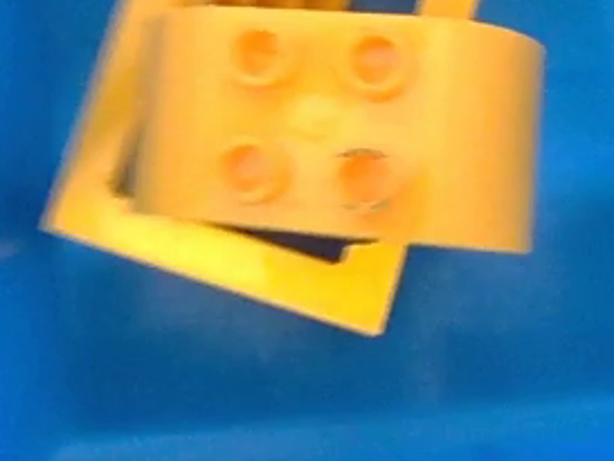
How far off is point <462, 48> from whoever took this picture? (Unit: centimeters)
~12.0 centimeters
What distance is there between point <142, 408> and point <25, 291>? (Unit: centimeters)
~3.8 centimeters
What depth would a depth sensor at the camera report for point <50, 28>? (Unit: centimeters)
~19.3 centimeters
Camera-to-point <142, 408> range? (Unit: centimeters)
~19.0 centimeters
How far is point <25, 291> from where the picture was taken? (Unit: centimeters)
~17.0 centimeters
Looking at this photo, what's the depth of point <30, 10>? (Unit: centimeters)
~18.2 centimeters
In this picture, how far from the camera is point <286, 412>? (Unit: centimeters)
~19.0 centimeters
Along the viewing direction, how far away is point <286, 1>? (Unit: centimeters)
~16.8 centimeters
